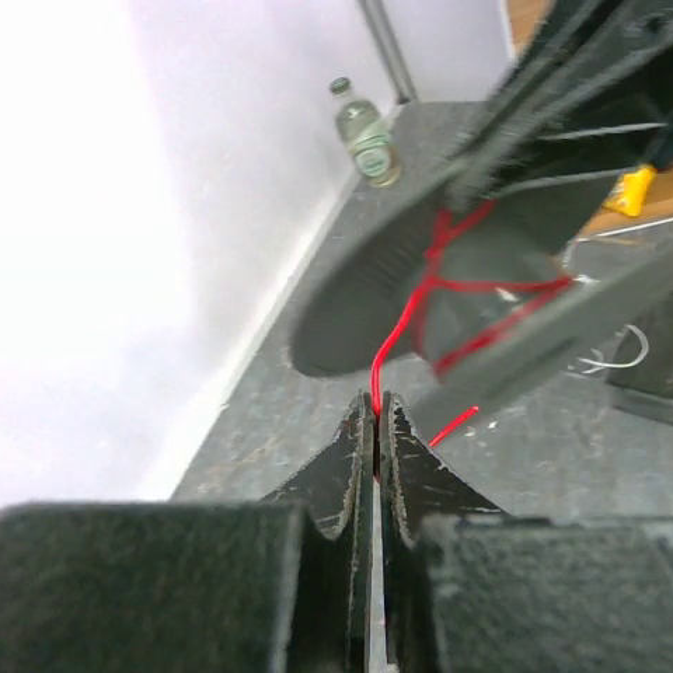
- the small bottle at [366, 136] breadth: 6.2 cm.
